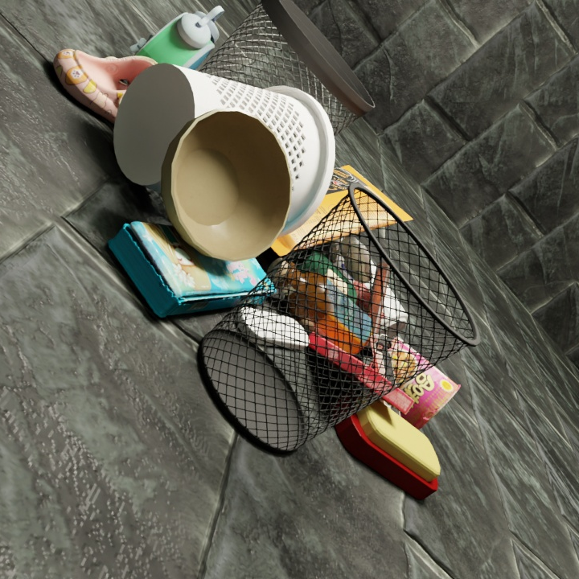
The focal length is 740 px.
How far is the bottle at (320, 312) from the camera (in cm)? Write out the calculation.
Opposite edges: (278, 258), (366, 346)
Actual size: about 15.8 cm
Size in the image = sqrt((366 - 278)^2 + (346 - 258)^2) = 124 px
Distance = focal length * actual size / size in the image = 740 * 15.8 / 124 = 94.3 cm
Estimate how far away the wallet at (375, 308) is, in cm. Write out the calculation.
Opposite edges: (377, 265), (374, 356)
Actual size: about 12.6 cm
Size in the image = sqrt((377 - 374)^2 + (356 - 265)^2) = 91 px
Distance = focal length * actual size / size in the image = 740 * 12.6 / 91 = 102.5 cm
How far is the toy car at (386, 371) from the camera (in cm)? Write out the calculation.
Opposite edges: (379, 333), (387, 403)
Actual size: about 9.2 cm
Size in the image = sqrt((387 - 379)^2 + (403 - 333)^2) = 70 px
Distance = focal length * actual size / size in the image = 740 * 9.2 / 70 = 97.3 cm
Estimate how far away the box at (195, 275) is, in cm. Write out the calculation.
Opposite edges: (107, 242), (246, 295)
Actual size: about 15.7 cm
Size in the image = sqrt((246 - 107)^2 + (295 - 242)^2) = 149 px
Distance = focal length * actual size / size in the image = 740 * 15.7 / 149 = 78.0 cm
